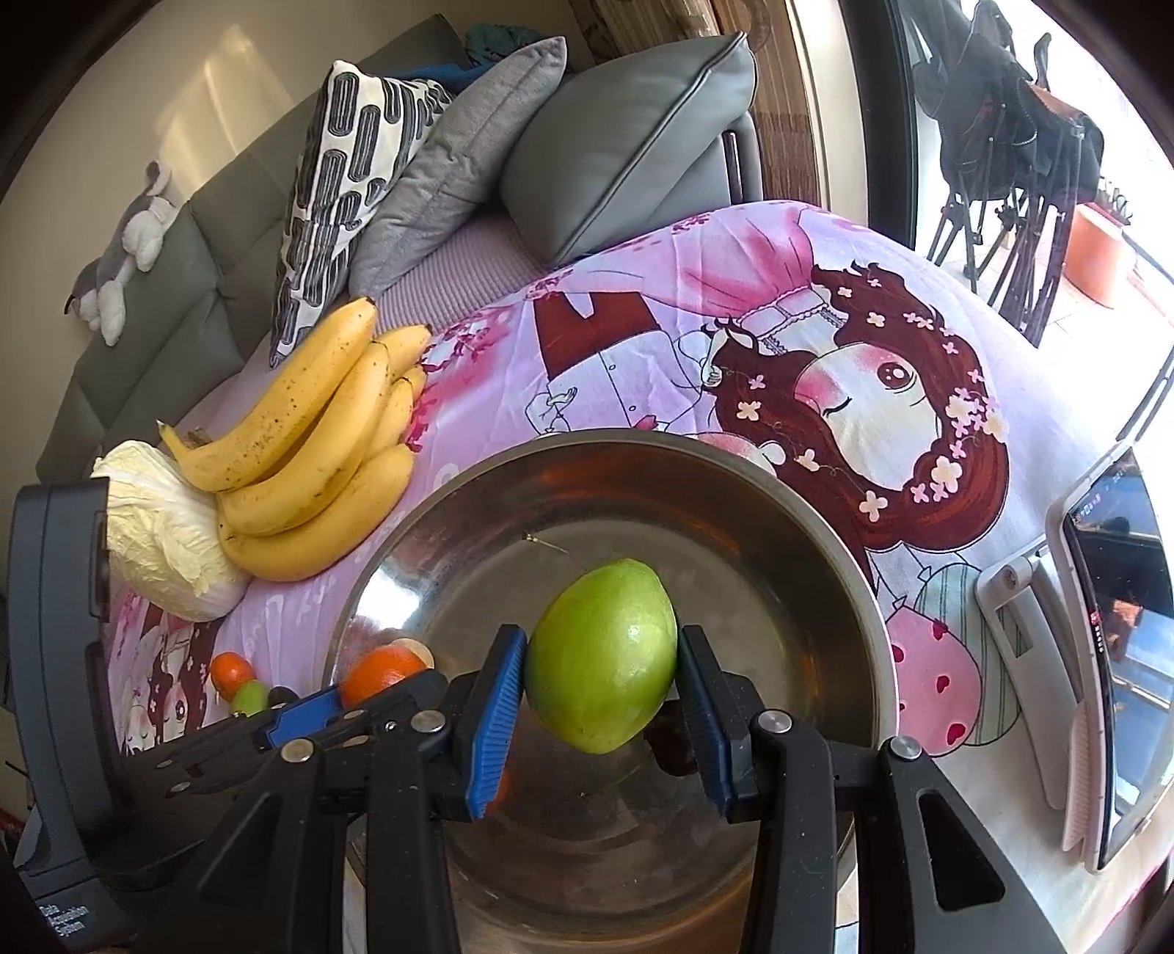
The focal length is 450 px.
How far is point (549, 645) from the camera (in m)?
0.110
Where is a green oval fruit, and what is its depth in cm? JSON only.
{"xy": [602, 661], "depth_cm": 10.3}
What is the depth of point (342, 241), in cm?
40.1
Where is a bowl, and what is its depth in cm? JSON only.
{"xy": [661, 448], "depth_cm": 18.2}
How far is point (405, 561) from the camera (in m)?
0.208
